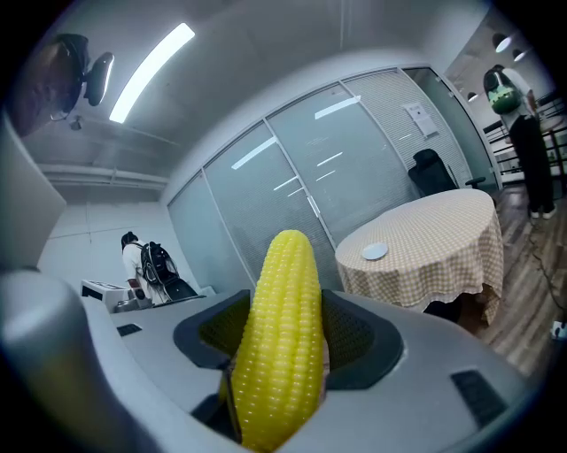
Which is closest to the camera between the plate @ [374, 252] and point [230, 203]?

The plate @ [374, 252].

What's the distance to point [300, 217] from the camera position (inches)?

It's roughly 55.2 in from the lens.

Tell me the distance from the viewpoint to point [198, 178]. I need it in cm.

168.8 cm or so.

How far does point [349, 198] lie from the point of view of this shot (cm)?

Point [349, 198] sits about 125.7 cm away.

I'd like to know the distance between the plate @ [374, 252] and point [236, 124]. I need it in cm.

My estimate is 201.0 cm.

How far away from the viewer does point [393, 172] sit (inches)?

Roughly 43.5 in.

